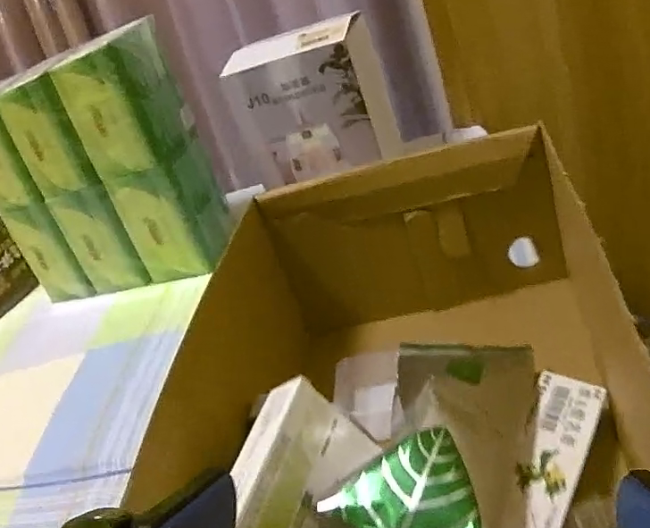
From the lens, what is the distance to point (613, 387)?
0.328 meters

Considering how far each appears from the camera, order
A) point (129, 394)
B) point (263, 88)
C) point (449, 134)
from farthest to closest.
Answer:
point (449, 134) > point (263, 88) > point (129, 394)

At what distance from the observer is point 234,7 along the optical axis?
150.4 centimetres

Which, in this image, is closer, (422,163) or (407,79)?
(422,163)

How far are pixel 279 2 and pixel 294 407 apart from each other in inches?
53.88

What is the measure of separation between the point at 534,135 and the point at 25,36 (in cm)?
151.5

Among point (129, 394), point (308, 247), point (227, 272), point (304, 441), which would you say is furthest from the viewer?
point (129, 394)

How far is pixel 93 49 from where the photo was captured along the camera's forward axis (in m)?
0.573

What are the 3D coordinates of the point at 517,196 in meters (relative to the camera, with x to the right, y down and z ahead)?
(0.131, -0.047, 0.445)

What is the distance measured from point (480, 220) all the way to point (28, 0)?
147.3cm

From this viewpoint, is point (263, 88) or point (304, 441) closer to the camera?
point (304, 441)

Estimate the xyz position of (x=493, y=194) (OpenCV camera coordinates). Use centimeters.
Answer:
(11.4, -4.9, 44.7)

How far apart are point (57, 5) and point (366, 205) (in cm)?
135.1

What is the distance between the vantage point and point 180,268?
2.274ft

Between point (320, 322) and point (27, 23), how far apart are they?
141.6 cm

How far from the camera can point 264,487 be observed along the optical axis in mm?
283

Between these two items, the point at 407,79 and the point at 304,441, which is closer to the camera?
the point at 304,441

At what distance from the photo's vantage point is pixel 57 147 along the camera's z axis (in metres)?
0.639

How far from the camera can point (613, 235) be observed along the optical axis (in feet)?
2.809

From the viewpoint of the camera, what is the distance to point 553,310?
17.95 inches

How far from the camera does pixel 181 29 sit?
1.554 metres

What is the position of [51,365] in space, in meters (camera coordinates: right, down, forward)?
(-0.287, 0.099, 0.650)

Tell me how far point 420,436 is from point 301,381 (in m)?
0.073
